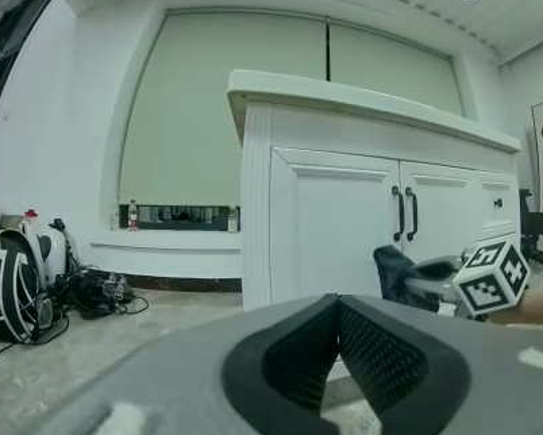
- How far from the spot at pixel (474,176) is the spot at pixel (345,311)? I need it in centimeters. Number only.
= 62.7
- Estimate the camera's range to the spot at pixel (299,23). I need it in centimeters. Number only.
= 148.9
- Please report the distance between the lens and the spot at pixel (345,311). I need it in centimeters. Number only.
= 9.7
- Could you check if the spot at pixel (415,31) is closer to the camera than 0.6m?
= No
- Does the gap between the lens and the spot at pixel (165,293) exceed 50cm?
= Yes
